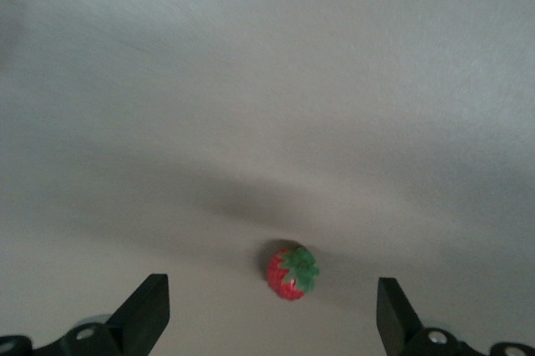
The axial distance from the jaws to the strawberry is 0.05 m.
